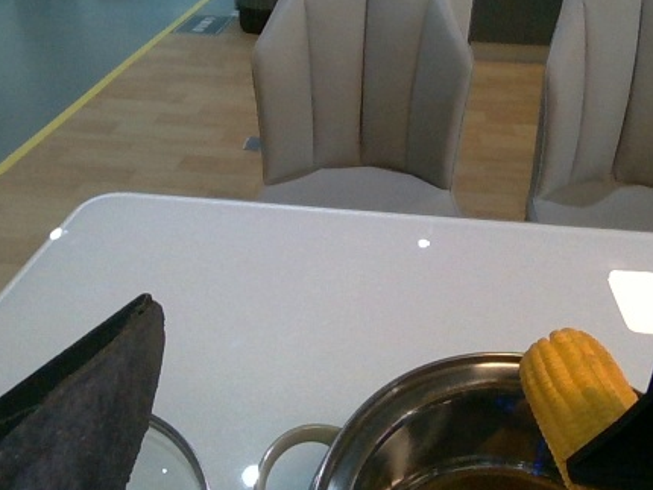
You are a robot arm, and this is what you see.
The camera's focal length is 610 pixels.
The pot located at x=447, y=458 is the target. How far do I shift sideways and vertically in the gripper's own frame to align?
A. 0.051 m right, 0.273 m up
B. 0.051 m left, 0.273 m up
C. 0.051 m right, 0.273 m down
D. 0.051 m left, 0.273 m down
C.
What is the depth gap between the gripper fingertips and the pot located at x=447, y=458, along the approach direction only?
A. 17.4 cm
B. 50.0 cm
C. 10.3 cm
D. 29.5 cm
A.
